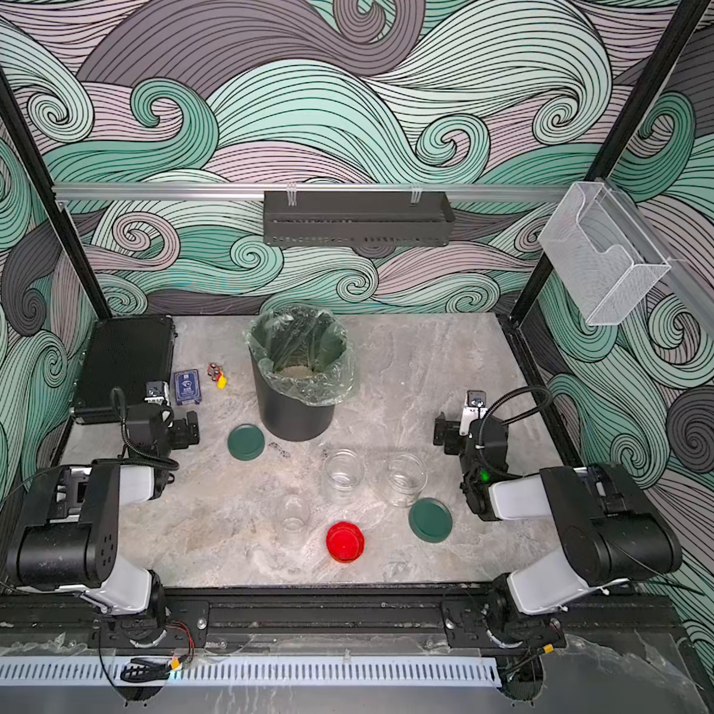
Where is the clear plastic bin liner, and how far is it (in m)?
(304, 354), 1.009 m
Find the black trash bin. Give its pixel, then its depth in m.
(285, 416), 0.960 m
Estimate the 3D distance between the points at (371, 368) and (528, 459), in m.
0.41
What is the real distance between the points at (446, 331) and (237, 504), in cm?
73.1
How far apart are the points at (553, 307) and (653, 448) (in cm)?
42.5
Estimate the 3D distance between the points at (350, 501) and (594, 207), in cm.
81.3
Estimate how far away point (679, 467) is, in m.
0.77
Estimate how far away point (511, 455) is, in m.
0.97
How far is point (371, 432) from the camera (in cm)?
100.3
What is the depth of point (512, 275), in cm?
117.6
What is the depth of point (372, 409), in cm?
103.8
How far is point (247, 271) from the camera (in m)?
1.17
